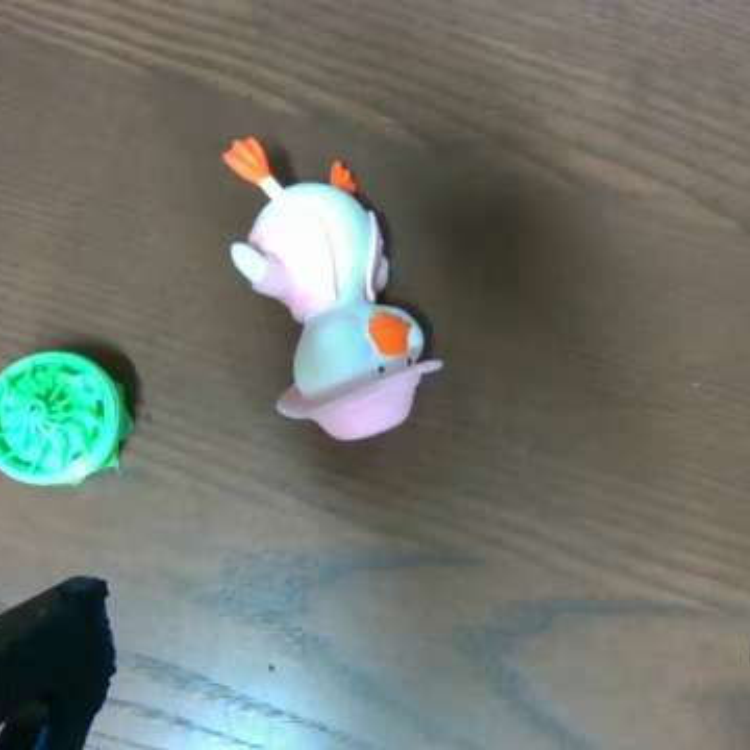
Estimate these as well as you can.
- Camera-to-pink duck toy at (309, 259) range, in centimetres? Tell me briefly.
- 25.9 cm or so.
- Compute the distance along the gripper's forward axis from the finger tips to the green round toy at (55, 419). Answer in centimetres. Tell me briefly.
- Approx. 15.2 cm.
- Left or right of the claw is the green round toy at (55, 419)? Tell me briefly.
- Easy: left.
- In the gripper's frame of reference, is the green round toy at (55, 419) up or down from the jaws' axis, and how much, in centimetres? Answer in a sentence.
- Move the gripper 5.6 cm down.
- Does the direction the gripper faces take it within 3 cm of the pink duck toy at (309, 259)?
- no
